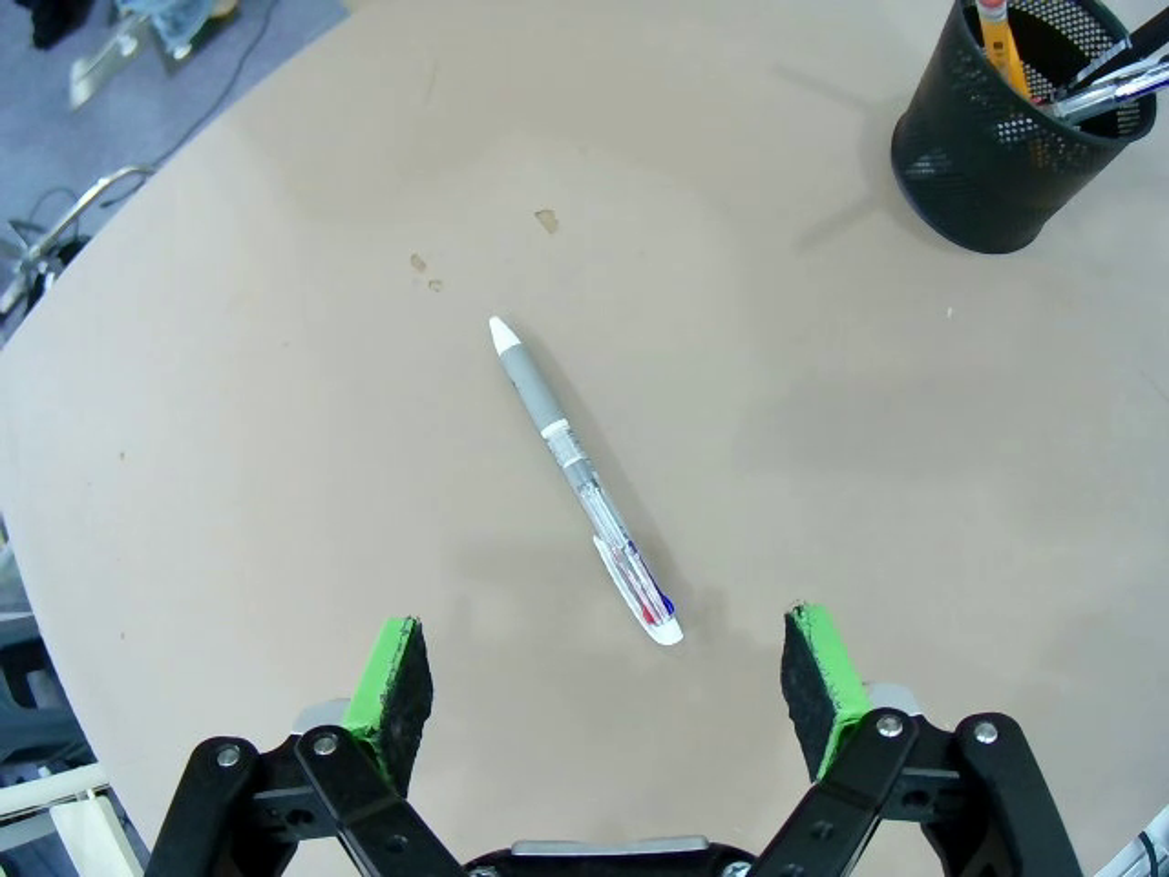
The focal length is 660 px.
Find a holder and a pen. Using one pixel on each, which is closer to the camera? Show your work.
Holder: pixel (1011, 147), depth: about 16.8 cm
Pen: pixel (581, 481), depth: about 24.2 cm
Depths: 16.8 < 24.2
Answer: holder
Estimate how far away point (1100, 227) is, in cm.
22.9
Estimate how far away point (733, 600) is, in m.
0.24
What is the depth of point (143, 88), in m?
1.40
